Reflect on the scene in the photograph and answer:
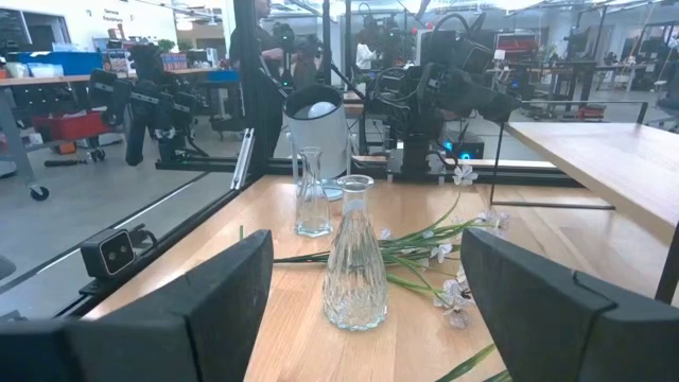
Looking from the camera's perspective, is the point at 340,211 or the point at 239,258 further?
the point at 340,211

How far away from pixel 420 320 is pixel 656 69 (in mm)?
5052

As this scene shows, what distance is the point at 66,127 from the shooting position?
279.5cm

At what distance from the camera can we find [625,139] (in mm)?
411

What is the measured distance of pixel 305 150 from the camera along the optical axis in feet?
1.787

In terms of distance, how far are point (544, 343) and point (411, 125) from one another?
2.133ft

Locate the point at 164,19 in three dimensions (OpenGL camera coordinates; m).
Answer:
(-2.162, 2.122, -4.235)

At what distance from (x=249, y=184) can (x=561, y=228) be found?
584 millimetres

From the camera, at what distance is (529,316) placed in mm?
75

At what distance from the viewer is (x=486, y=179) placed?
71.0 cm

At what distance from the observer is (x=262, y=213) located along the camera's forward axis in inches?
23.25

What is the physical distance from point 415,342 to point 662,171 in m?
0.264

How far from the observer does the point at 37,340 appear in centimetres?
3.3

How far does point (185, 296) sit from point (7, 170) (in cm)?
398.1

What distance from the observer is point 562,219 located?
54.6cm

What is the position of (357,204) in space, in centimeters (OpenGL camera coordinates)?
(1.8, -1.4, -31.0)

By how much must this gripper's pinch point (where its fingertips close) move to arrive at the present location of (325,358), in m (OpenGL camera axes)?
(-0.021, -0.129, -0.187)

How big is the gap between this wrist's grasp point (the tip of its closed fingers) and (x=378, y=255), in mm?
227

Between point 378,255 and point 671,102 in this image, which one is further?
point 671,102

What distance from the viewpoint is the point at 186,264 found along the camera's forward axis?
44.3cm

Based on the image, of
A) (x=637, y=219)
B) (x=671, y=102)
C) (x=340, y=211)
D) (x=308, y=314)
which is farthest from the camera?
(x=671, y=102)

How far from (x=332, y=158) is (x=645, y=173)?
0.430m

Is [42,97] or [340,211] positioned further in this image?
[42,97]

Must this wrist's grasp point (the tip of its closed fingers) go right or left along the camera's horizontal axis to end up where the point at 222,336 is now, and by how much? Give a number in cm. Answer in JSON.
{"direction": "left", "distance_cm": 3.4}

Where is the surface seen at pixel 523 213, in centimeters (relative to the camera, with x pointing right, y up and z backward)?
(31.0, -4.1, -56.5)

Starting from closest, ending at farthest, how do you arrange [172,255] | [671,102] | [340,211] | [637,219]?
[637,219] → [172,255] → [340,211] → [671,102]

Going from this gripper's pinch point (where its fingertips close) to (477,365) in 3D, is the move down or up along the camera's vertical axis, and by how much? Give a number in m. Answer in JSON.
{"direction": "down", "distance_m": 0.130}
